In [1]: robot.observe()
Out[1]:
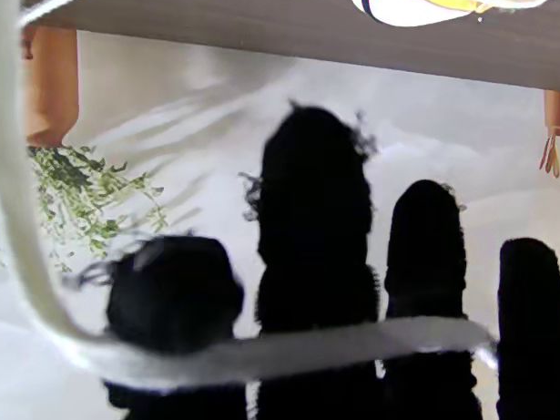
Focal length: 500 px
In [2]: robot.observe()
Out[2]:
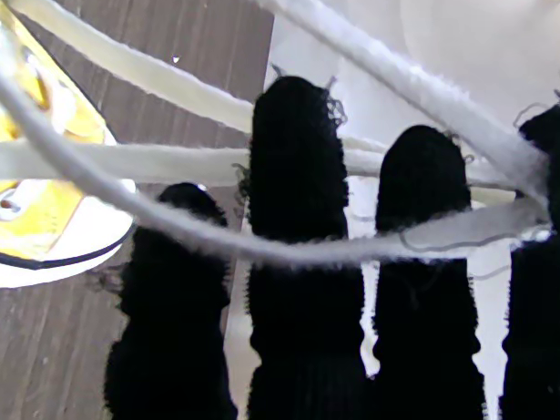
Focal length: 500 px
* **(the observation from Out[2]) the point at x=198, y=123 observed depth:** 45.4 cm.
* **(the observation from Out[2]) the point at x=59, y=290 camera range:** 28.0 cm.
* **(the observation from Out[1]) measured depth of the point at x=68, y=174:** 49.0 cm.
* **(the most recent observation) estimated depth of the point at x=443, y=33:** 59.5 cm.
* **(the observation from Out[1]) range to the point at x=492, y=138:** 61.8 cm.
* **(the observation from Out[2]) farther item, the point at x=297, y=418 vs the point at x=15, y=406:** The point at x=15, y=406.
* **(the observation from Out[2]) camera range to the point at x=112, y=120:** 31.4 cm.
